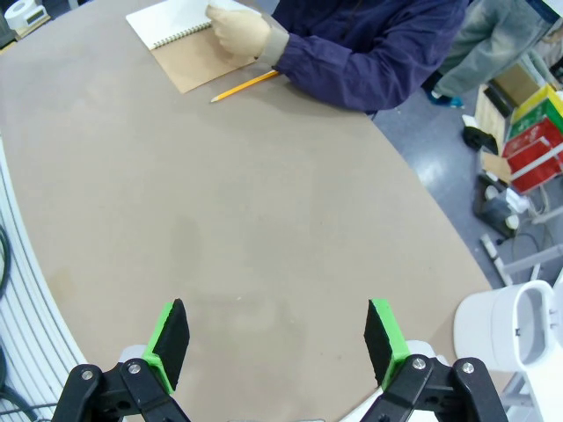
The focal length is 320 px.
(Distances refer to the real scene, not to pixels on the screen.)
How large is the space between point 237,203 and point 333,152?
0.592 feet

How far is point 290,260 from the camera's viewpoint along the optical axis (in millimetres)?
440

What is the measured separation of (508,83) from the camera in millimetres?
1911

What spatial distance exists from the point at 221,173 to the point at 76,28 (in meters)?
0.501

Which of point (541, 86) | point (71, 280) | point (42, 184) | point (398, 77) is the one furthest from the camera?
point (541, 86)

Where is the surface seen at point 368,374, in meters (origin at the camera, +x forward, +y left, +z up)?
(0.409, -0.123, -0.224)

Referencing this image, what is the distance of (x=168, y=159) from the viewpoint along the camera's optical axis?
451 mm

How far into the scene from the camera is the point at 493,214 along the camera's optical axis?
5.215 feet

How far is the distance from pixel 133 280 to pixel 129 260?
0.093 ft

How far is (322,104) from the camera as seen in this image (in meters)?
0.537

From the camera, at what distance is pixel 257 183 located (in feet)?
1.529

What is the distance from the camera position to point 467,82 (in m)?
1.577

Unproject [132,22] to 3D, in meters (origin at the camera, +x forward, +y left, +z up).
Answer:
(0.524, 0.311, 0.407)

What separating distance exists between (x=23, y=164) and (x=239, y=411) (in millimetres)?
508

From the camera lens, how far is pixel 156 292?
392 millimetres

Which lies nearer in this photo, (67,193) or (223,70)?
(67,193)

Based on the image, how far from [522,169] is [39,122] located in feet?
7.487

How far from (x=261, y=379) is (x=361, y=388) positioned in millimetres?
143

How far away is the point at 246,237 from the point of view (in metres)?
0.438

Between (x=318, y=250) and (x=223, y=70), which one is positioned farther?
(x=223, y=70)

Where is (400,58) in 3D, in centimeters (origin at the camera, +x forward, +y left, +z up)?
(47.0, -20.1, 27.2)

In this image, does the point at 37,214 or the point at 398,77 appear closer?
the point at 37,214

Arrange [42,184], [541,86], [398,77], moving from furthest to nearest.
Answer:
[541,86] > [398,77] > [42,184]
